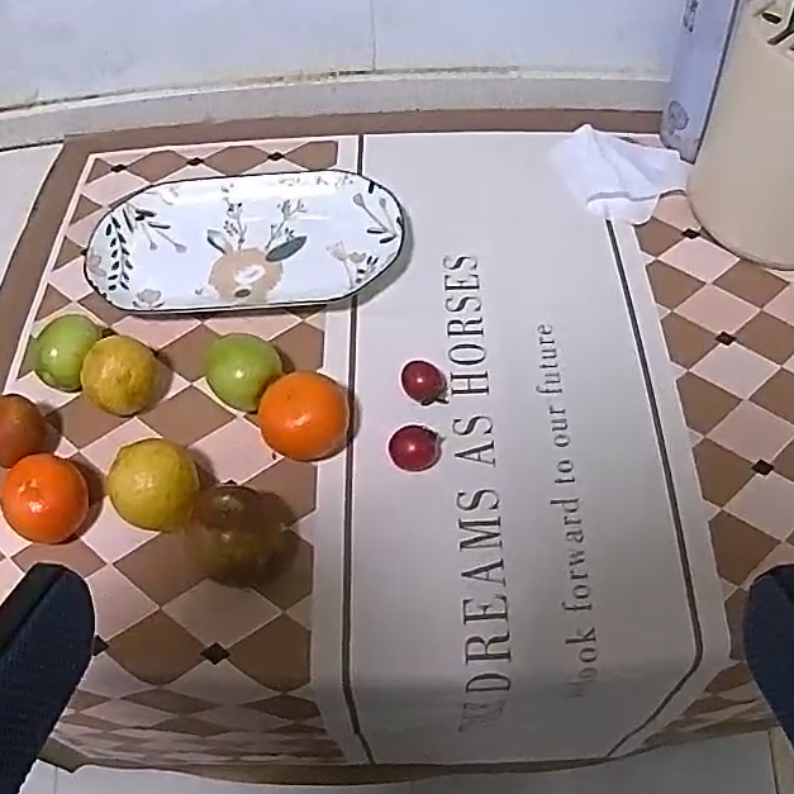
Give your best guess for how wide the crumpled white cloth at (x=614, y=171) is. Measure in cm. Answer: 11.6
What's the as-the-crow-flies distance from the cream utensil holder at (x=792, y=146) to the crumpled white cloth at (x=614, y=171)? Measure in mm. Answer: 186
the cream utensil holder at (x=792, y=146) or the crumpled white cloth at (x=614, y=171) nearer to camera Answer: cream utensil holder
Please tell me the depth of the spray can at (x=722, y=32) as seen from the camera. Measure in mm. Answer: 610
